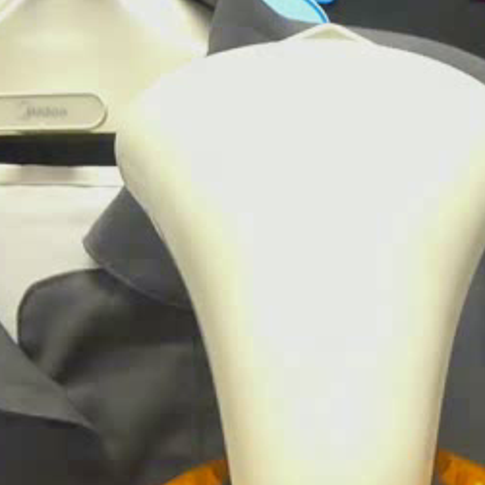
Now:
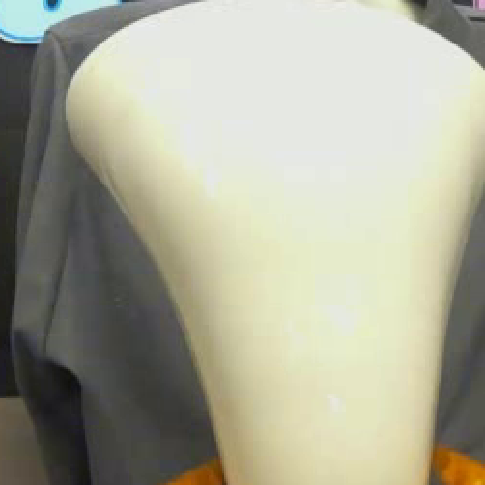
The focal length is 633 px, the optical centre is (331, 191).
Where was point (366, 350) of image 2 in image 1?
moved
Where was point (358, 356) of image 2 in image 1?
moved
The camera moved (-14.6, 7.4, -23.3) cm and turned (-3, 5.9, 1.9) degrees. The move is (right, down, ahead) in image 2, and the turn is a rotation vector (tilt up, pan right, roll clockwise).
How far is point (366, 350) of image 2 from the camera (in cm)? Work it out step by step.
In image 1: it moved, so can't triangulate
Estimated depth: about 11.0 cm
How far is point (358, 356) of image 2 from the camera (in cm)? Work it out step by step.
In image 1: it moved, so can't triangulate
Estimated depth: about 10.9 cm
